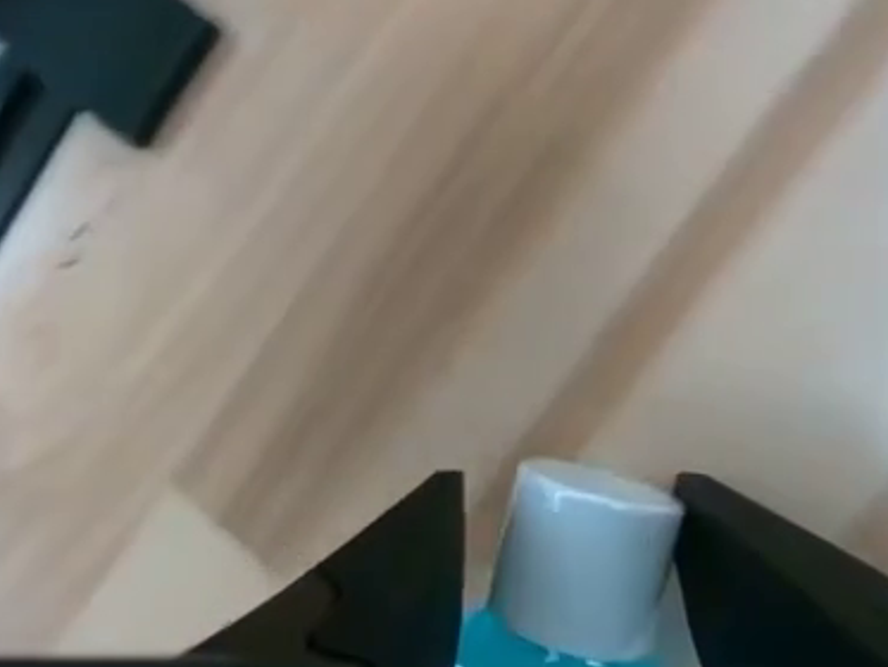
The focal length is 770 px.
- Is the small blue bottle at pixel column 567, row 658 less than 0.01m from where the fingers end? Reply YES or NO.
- NO.
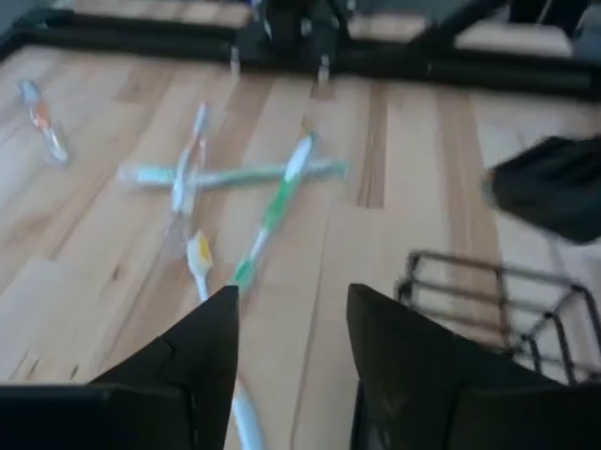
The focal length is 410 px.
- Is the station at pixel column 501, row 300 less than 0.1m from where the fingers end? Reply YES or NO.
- NO.
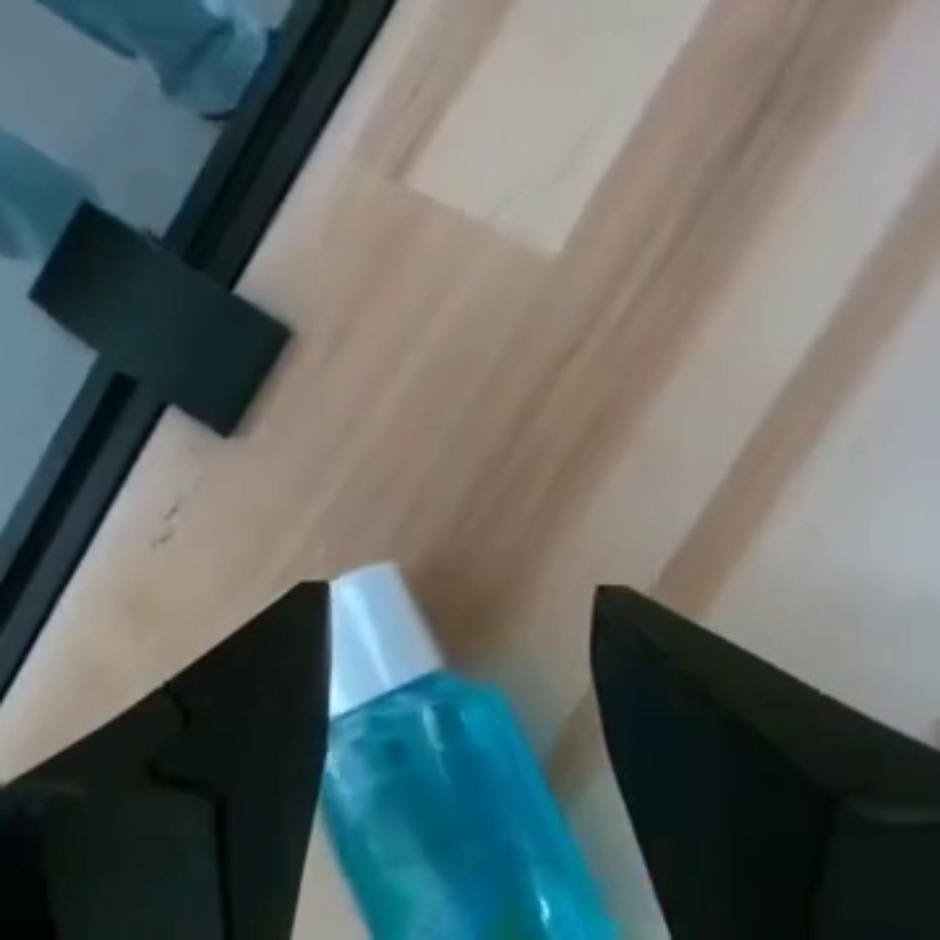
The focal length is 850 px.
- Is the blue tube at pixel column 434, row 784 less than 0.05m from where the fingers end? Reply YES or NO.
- YES.
